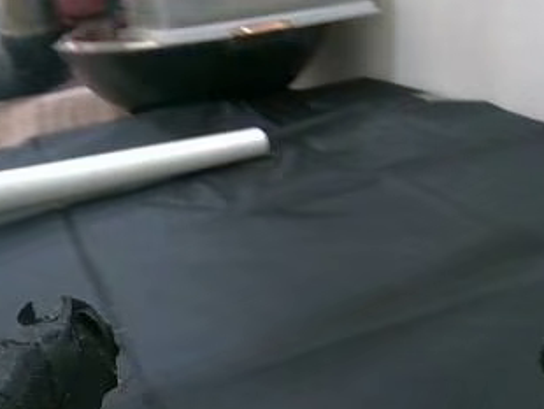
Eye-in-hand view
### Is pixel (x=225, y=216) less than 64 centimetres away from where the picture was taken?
yes

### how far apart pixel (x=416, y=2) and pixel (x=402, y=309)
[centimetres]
Approximately 49.1 centimetres.

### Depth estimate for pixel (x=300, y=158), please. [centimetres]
Somewhere near 59.0 centimetres.

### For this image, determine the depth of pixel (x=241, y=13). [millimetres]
The camera is 754 millimetres from pixel (x=241, y=13).

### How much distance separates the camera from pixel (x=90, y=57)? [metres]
0.781 metres, roughly.

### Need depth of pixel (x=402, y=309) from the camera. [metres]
Roughly 0.352 metres.

